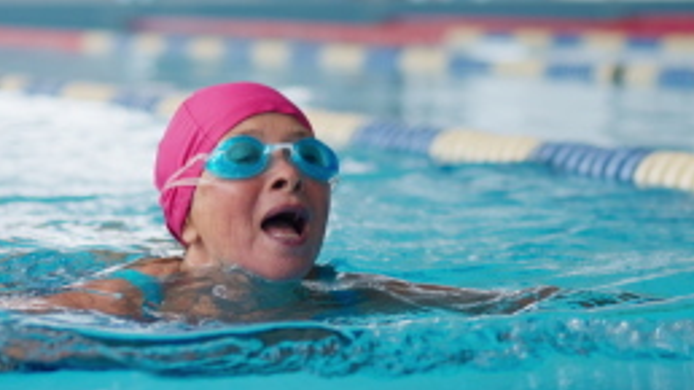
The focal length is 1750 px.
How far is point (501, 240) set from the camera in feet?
13.3

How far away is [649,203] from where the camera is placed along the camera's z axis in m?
4.55

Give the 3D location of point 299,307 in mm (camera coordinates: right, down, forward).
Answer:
(-74, 179, 2782)

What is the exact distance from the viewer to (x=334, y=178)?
2842 millimetres

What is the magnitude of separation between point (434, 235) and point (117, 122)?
9.62 feet

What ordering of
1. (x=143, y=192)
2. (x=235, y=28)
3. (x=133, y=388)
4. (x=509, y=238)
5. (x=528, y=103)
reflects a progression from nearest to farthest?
(x=133, y=388) < (x=509, y=238) < (x=143, y=192) < (x=528, y=103) < (x=235, y=28)

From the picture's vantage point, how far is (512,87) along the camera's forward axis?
878 cm

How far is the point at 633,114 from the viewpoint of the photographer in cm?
724

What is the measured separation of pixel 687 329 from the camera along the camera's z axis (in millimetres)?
2631

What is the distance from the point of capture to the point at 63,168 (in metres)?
5.52

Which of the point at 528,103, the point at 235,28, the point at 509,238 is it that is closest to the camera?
the point at 509,238

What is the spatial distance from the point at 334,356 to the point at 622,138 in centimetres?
395

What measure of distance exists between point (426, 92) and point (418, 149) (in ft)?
8.90

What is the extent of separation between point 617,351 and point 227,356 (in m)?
0.57

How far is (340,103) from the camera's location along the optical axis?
7976 millimetres

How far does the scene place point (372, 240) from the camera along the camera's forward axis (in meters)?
4.11

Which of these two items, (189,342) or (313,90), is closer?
(189,342)

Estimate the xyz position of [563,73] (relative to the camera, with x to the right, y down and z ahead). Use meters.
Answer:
(1.14, -0.64, 9.15)

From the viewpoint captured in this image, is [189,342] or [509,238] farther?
[509,238]

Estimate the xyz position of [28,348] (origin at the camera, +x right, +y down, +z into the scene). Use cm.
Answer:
(-45, 22, 250)

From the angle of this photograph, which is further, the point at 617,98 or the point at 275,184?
the point at 617,98

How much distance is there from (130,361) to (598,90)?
20.6 ft

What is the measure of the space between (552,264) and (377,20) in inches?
462
